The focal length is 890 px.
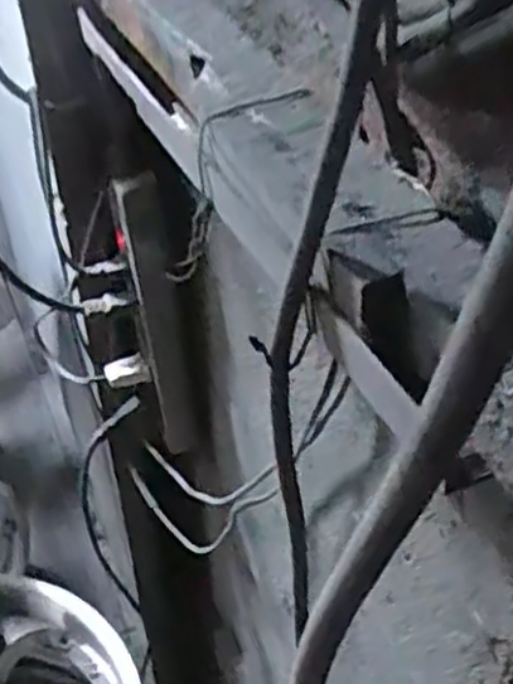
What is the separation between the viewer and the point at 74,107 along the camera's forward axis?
728 millimetres

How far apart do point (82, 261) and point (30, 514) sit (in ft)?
3.458

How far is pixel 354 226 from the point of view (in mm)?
362

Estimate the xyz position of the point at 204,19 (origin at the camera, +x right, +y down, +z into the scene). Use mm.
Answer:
(-30, -176, 546)

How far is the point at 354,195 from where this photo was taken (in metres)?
0.375

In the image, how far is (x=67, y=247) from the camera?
83.6cm

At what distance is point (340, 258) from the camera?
34.7 cm

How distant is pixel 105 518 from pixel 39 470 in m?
0.358

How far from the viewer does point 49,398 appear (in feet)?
6.234

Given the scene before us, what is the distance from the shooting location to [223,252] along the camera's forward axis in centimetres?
64.4

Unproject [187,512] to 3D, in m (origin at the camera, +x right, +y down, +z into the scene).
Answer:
(-0.076, 0.188, 0.958)

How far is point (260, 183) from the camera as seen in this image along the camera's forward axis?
0.425 meters

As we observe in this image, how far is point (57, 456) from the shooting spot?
1.795 metres

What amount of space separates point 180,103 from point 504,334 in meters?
0.364

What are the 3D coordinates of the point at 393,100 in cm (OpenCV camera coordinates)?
(5.2, -9.0, 37.0)
